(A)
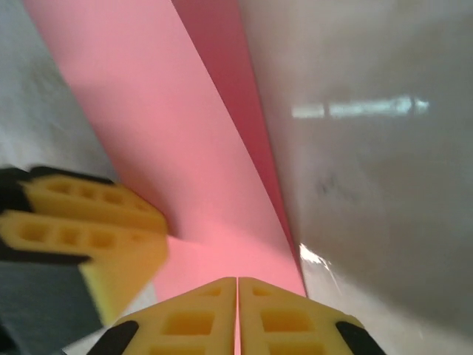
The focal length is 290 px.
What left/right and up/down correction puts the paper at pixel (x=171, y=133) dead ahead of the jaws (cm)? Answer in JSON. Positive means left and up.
{"left_cm": 2.8, "up_cm": 3.7}
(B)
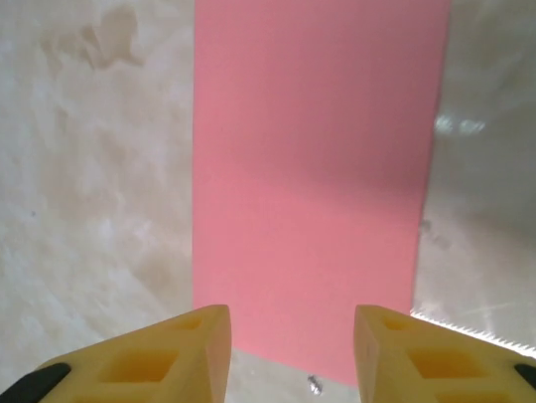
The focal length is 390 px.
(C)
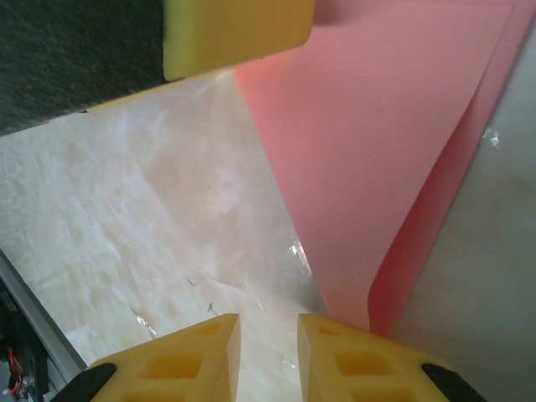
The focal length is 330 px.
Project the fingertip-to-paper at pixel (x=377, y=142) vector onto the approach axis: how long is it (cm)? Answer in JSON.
{"estimate_cm": 0.9}
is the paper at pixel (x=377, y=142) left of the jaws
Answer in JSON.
{"estimate": false}
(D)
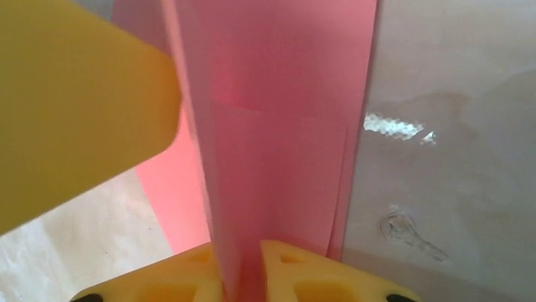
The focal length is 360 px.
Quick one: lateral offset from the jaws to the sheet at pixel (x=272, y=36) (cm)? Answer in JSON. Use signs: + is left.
{"left_cm": -0.7}
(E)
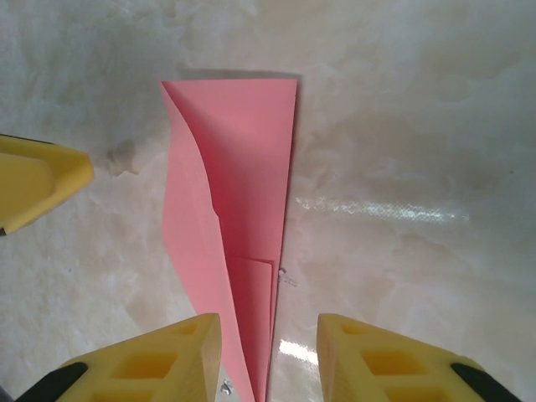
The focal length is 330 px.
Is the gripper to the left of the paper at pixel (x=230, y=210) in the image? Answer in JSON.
{"estimate": false}
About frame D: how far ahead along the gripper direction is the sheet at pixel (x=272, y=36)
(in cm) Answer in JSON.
{"estimate_cm": 2.7}
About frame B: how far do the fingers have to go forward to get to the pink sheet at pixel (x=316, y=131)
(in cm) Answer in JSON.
{"estimate_cm": 6.4}
